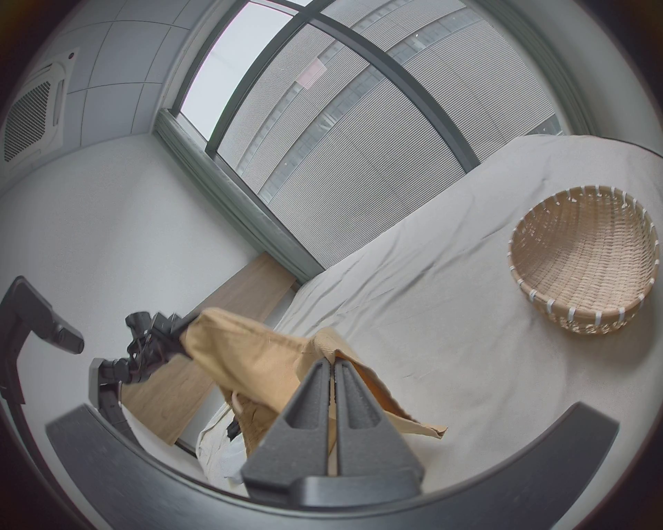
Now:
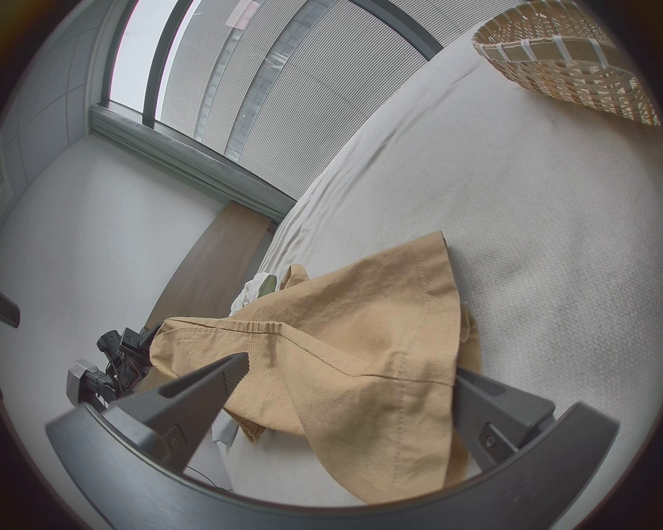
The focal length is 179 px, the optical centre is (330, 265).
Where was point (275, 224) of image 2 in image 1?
[299, 283]
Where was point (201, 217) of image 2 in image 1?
[235, 259]
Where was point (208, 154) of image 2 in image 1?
[256, 204]
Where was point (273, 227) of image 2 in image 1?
[296, 286]
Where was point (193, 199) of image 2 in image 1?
[231, 238]
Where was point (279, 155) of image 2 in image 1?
[319, 225]
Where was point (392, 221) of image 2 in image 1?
[424, 352]
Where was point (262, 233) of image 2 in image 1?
[286, 289]
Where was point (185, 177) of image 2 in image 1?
[230, 216]
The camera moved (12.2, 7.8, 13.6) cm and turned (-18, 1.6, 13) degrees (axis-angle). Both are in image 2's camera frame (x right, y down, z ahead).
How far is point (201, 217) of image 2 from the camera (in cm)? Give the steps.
Match in image 1: (235, 259)
Lens distortion: too large to triangulate
Depth ~ 117.9 cm
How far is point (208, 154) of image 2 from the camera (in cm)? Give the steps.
Match in image 1: (256, 204)
Lens distortion: too large to triangulate
Depth ~ 110.9 cm
